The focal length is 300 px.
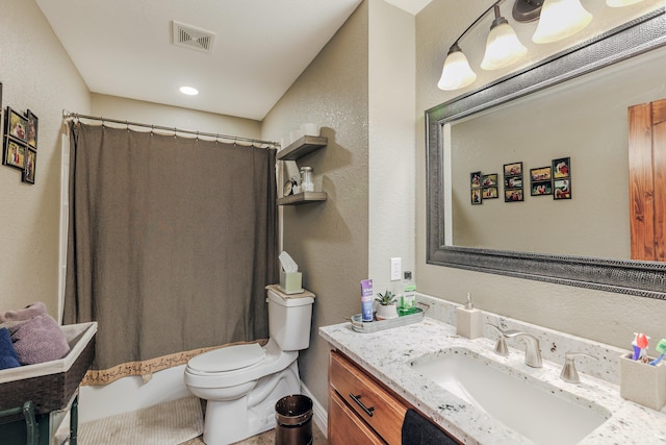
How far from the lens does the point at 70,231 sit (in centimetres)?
198

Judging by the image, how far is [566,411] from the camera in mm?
828

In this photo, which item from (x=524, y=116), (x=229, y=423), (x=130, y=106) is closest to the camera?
(x=524, y=116)

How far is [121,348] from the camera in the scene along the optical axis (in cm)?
208

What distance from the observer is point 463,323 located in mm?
1213

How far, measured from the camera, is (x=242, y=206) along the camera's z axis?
8.13 feet

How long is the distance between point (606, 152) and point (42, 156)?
8.69ft

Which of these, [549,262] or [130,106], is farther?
[130,106]

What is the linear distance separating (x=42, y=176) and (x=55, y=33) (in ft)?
2.89

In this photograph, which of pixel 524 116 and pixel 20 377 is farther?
pixel 524 116

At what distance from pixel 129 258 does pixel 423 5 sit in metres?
2.43

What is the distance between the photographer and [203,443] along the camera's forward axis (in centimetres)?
179

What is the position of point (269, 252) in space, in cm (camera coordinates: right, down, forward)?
(-54, 26, 255)

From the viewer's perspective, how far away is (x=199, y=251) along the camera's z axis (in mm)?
2328

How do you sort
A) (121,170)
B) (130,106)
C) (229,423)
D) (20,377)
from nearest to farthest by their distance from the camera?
(20,377)
(229,423)
(121,170)
(130,106)

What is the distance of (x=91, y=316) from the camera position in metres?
2.02

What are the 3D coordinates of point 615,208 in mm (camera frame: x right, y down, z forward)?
(858, -41, 913)

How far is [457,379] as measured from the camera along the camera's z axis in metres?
1.12

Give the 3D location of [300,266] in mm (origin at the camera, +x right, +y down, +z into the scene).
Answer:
(-247, 330, 2268)

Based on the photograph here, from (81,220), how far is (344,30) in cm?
207

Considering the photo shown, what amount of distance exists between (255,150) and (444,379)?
2145 mm

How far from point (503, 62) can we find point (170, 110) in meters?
2.92

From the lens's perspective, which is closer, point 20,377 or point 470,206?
point 20,377
